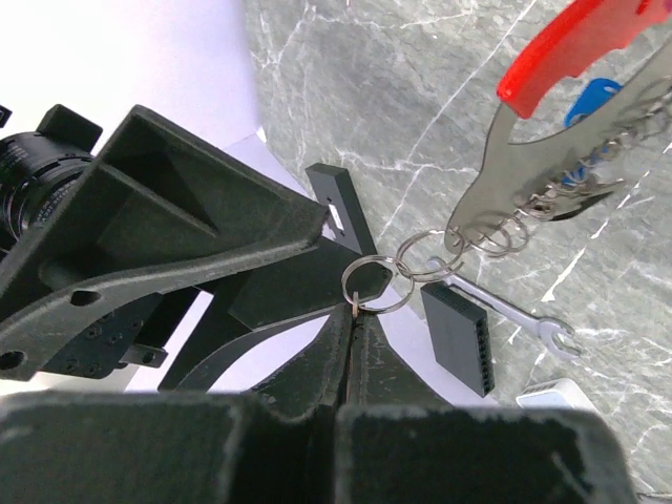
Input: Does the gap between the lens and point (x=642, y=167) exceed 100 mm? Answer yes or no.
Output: Yes.
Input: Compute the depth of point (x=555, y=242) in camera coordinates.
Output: 395 mm.
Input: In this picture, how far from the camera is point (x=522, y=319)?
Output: 492 mm.
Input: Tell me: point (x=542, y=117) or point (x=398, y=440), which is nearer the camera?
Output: Point (x=398, y=440).
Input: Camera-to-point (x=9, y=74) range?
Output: 635 mm.
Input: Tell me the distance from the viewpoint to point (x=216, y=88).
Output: 842 mm.
